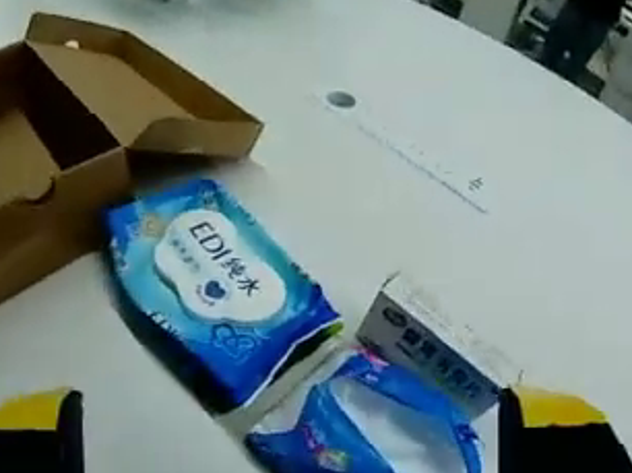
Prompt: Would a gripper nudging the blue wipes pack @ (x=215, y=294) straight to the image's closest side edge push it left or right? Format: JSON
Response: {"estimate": "left"}

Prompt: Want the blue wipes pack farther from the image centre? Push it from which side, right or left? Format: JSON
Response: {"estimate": "right"}

